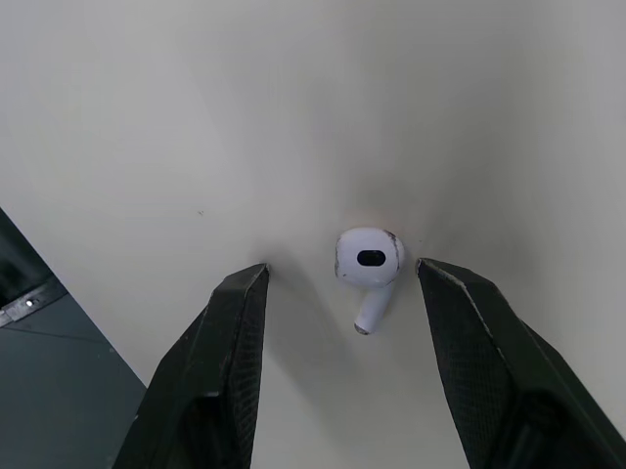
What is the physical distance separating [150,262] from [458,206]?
8.5 cm

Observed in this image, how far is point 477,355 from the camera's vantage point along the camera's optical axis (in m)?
0.069

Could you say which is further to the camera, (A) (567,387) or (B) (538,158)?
(B) (538,158)

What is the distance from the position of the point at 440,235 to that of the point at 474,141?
0.025m

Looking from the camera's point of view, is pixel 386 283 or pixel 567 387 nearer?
pixel 567 387

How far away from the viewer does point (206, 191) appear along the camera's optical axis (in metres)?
0.099

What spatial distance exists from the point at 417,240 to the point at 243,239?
0.046 m

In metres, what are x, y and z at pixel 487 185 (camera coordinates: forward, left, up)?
(0.093, -0.043, 0.012)

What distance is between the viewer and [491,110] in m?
0.087

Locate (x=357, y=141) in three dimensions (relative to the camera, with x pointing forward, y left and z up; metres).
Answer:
(0.091, -0.010, 0.023)

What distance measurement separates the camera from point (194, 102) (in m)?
0.091

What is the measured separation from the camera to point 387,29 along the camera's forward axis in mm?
82

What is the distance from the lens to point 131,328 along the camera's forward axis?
11.6cm

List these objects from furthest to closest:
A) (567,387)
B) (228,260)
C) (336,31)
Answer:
1. (228,260)
2. (336,31)
3. (567,387)

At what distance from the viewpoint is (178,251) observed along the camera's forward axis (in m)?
0.106

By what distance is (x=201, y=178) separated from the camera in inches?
3.83

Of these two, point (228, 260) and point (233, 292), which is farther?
point (228, 260)

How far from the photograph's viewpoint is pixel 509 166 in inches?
3.60

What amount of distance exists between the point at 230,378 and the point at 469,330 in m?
0.045

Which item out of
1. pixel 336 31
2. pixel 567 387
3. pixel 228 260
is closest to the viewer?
pixel 567 387

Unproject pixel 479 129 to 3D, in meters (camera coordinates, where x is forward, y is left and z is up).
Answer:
(0.089, -0.039, 0.025)
